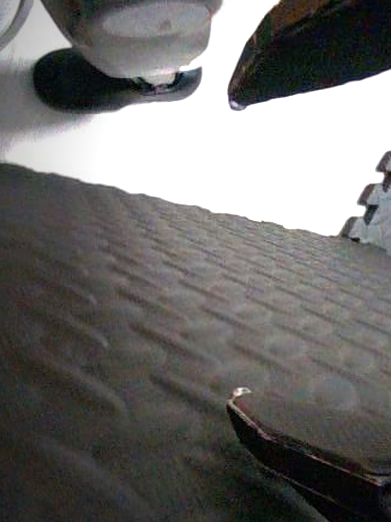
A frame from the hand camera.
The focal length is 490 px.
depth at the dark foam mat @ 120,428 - 11.2 cm
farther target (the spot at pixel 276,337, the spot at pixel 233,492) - the spot at pixel 276,337
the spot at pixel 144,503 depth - 9.4 cm
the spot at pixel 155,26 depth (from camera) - 26.5 cm
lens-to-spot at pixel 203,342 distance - 16.4 cm
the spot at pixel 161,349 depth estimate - 15.2 cm
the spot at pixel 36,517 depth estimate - 8.3 cm
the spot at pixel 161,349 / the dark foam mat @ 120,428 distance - 4.2 cm
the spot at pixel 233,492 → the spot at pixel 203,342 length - 6.4 cm
